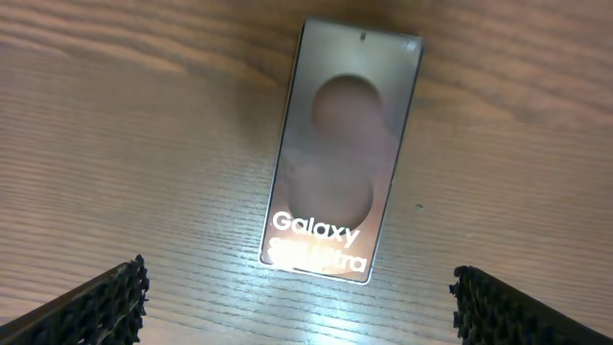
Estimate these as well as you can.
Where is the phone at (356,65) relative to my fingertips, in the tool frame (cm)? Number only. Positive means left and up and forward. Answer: [-3.0, 4.7, 13.0]
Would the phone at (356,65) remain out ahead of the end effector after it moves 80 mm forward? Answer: yes
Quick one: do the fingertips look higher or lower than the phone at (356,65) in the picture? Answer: lower
